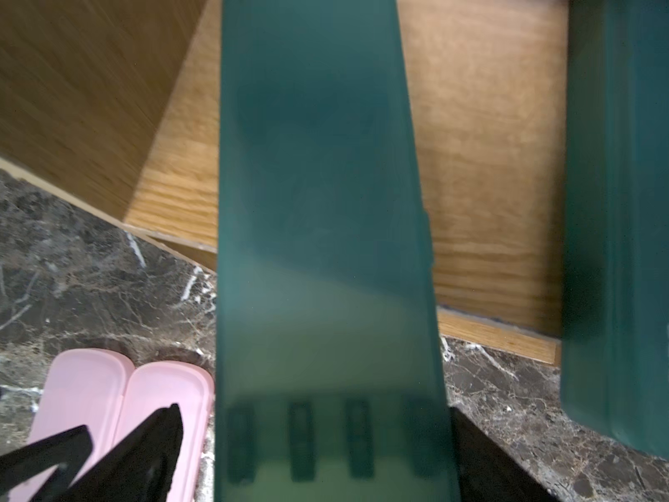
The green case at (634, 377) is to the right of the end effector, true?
Yes
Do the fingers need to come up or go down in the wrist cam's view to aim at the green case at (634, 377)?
Up
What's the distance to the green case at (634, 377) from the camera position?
84 mm
